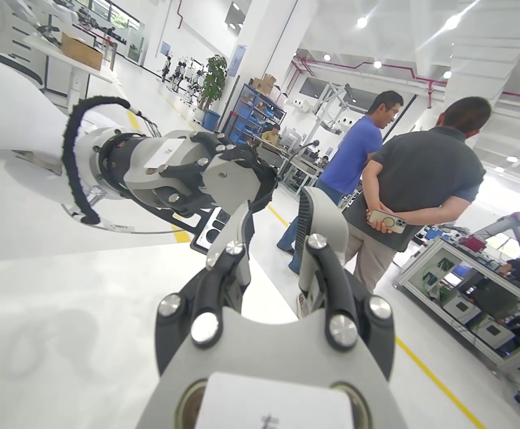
Q1. Hey, how would you shift the white pillar @ column 273, row 30 so it ends up where the plant @ column 217, row 64 is? Use the camera's left/right, up/down and forward/back. No need to be exact.
A1. 58 in to the left, 25 in down, 10 in forward

Q2. Given a 45 in finger opening, is the plant too wide?
A2. no

